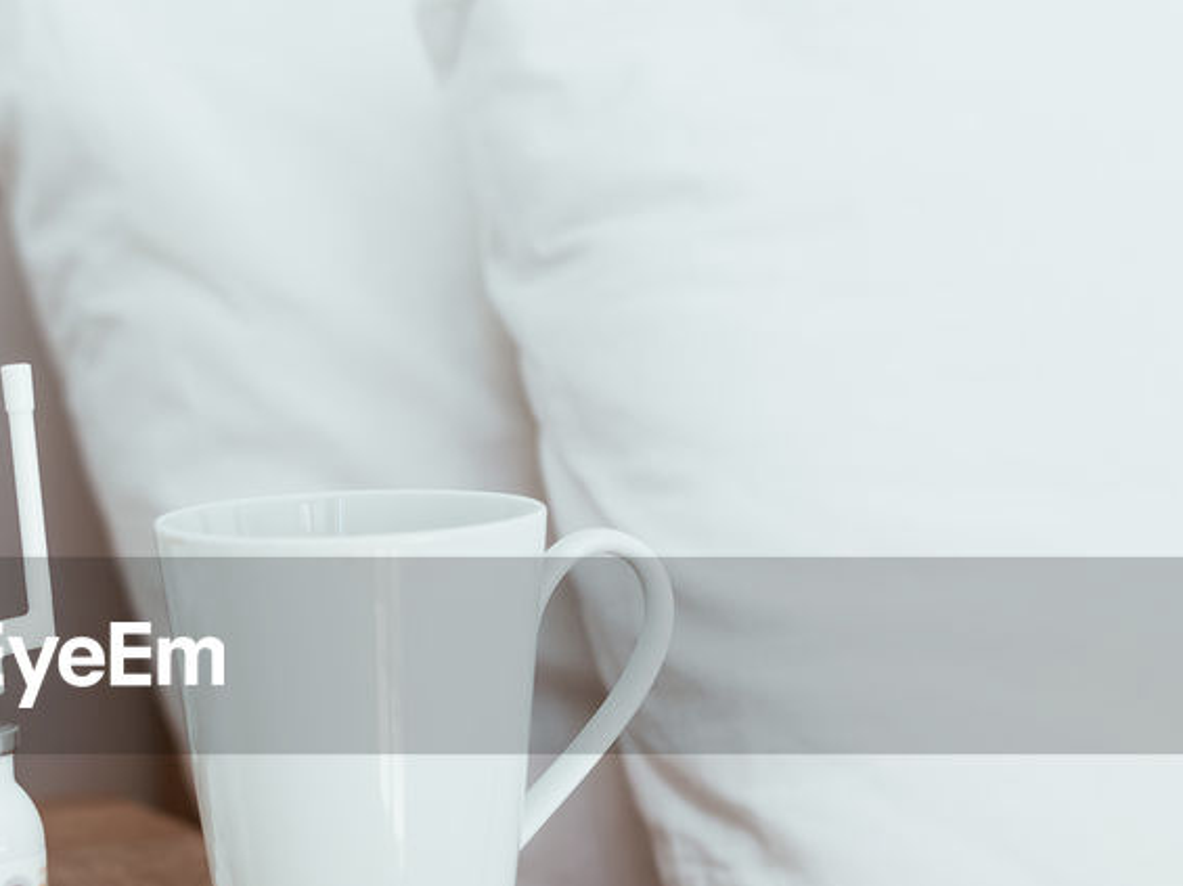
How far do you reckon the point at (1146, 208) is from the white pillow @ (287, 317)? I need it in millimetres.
roughly 268 mm
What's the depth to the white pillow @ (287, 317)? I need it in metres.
That's 0.965 m.
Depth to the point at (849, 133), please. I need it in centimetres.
Around 83.9 cm.
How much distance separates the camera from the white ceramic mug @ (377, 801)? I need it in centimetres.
The camera is 72.7 cm from the white ceramic mug @ (377, 801).
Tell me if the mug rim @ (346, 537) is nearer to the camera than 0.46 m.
No.
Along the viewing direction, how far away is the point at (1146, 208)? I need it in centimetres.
The point at (1146, 208) sits about 82.5 cm away.
